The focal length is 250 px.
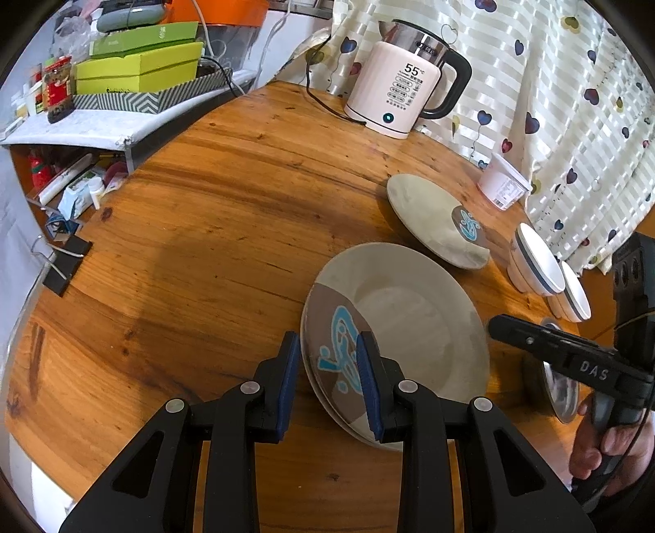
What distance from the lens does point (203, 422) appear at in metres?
0.063

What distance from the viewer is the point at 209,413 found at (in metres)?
0.067

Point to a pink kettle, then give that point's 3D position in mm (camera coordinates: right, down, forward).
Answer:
[401,82], at (133, -336, 331)

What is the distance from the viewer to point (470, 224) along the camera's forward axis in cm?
28.8

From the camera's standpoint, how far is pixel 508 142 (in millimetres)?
530

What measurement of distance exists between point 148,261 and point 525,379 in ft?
1.165

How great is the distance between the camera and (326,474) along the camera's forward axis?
0.358 feet

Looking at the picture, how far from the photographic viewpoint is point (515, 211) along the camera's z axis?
49.2cm

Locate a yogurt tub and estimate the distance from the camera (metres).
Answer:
(503, 184), 0.387 metres

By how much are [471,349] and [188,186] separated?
0.879ft

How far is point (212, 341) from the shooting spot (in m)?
0.134

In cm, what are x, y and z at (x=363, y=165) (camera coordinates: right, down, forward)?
(5.0, -14.4, 30.6)

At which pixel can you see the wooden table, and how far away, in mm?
(204, 245), 167 mm

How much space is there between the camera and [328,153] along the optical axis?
11.67 inches

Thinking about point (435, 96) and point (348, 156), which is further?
point (435, 96)

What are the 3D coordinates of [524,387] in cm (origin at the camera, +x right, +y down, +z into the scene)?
(21.3, 12.0, 18.6)

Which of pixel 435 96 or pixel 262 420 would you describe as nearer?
pixel 262 420

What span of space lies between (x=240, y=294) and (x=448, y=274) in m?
0.156

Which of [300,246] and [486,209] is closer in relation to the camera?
[300,246]

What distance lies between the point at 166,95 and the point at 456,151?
0.703 metres
